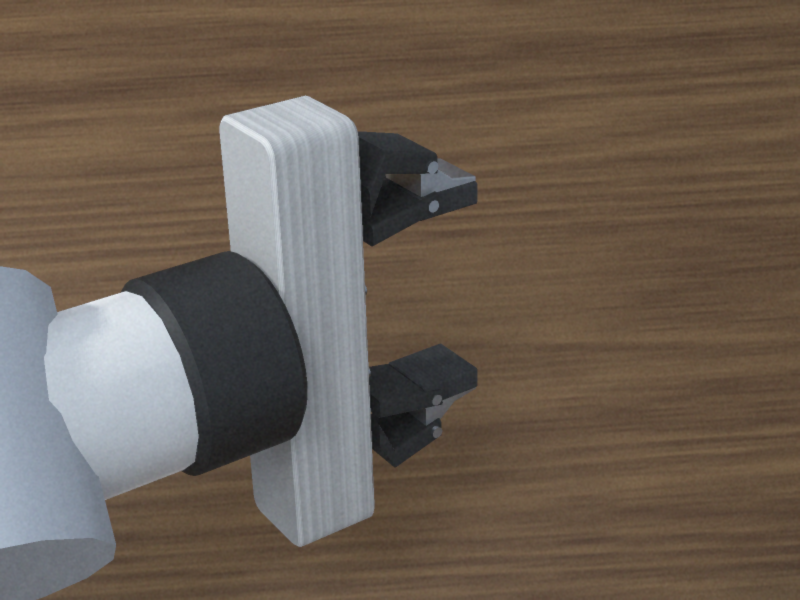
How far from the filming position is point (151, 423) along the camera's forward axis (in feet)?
1.439

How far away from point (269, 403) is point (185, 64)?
349 millimetres

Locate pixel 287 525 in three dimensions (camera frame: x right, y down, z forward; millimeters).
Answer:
(-42, 85, 519)

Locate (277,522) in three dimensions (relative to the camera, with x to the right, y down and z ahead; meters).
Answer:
(-0.047, 0.085, 0.527)

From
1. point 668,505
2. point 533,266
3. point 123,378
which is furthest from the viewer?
point 533,266

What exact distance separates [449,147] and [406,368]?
0.230m

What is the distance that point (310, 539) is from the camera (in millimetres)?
517

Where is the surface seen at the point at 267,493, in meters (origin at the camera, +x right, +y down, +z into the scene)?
(-0.051, 0.074, 0.527)

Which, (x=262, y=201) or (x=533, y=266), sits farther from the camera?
(x=533, y=266)

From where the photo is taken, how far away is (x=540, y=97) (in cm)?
75.6

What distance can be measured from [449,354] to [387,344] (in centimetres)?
15.4

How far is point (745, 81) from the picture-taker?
763mm

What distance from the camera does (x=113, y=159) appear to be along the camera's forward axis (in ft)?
2.412

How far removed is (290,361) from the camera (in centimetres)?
45.8

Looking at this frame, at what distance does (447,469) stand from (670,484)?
110 millimetres

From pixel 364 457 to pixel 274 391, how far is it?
71mm

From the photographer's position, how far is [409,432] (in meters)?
0.538

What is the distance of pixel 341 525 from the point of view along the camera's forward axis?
523 mm

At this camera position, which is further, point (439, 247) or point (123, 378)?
point (439, 247)

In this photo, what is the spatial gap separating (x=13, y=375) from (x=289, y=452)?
117 mm

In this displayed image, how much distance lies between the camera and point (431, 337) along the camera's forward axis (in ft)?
2.310

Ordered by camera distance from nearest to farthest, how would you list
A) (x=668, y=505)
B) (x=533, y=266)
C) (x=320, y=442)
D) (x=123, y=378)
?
(x=123, y=378)
(x=320, y=442)
(x=668, y=505)
(x=533, y=266)

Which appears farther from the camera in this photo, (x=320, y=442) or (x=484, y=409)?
(x=484, y=409)
